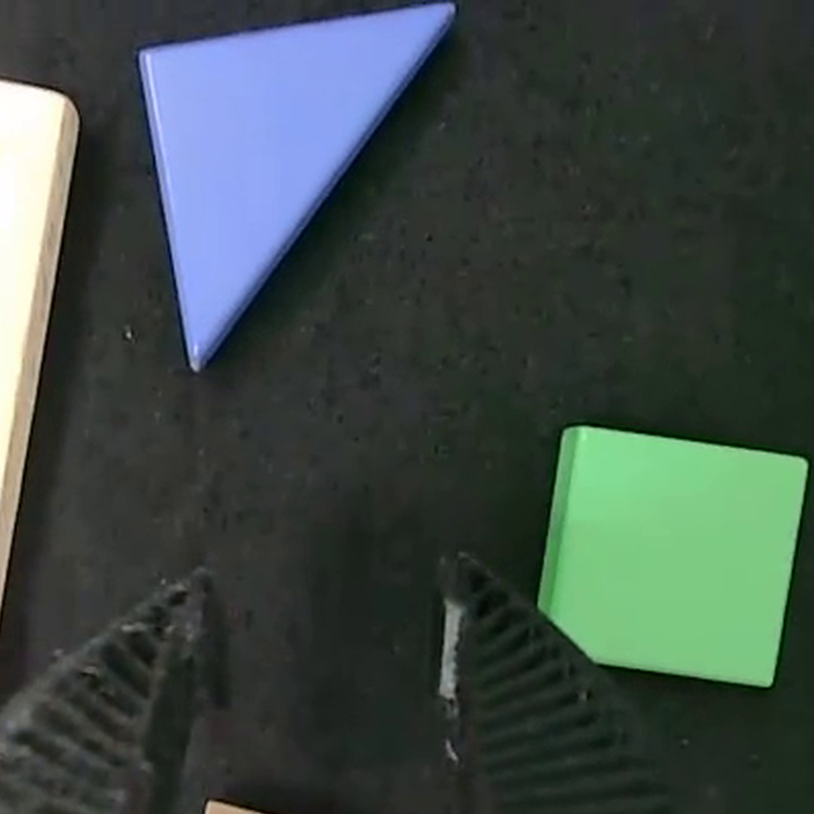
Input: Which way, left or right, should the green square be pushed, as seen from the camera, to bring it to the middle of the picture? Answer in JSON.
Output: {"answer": "left"}
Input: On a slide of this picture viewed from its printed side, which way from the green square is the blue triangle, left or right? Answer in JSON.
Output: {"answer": "left"}
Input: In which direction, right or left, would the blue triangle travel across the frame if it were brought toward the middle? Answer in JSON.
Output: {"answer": "right"}
